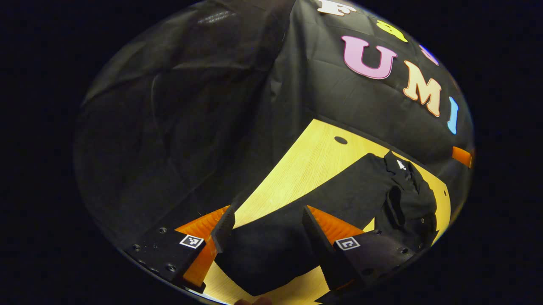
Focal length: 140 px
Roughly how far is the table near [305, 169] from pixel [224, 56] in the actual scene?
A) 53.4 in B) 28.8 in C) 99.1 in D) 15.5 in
D
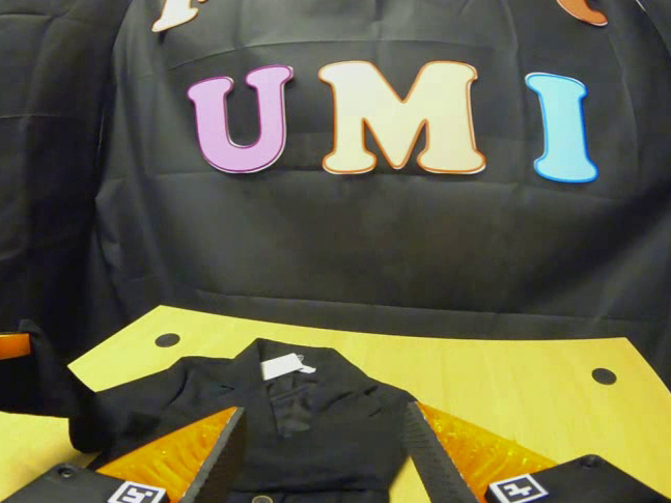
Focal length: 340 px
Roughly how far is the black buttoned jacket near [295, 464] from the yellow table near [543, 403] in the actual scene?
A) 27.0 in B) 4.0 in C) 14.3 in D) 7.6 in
C
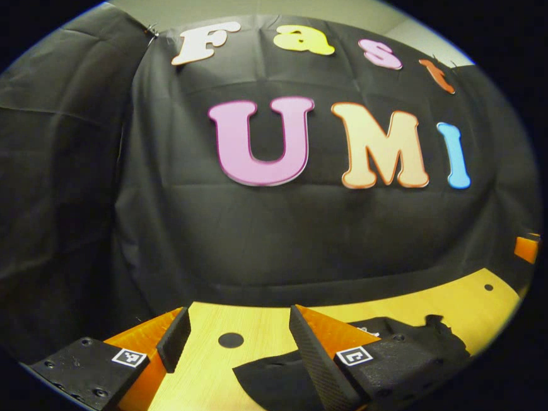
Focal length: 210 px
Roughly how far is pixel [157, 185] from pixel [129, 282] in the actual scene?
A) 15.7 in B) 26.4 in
A
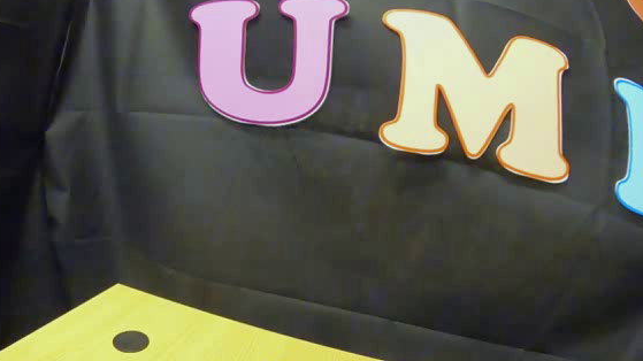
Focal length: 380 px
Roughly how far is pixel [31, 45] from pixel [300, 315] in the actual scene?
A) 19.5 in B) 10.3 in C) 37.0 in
C
